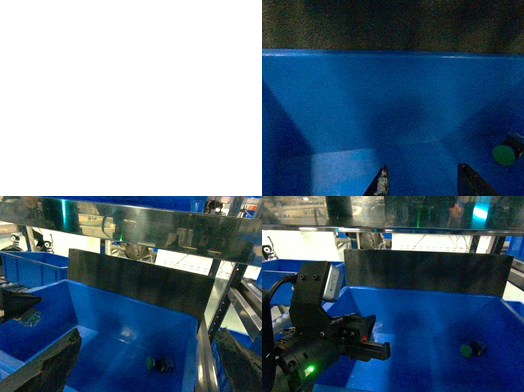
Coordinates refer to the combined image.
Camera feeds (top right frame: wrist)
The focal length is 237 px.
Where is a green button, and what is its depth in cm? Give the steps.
Pixel: (503, 154)
Endpoints: (503, 144), (503, 165)
Apparent size = 165 - 144 = 21 px
True size ≈ 3.7 cm
Distance = focal length * true size / apparent size = 237 * 3.7 / 21 = 41.8 cm
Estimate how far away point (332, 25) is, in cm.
28.3
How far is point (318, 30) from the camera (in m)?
0.282
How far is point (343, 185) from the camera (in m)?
0.334
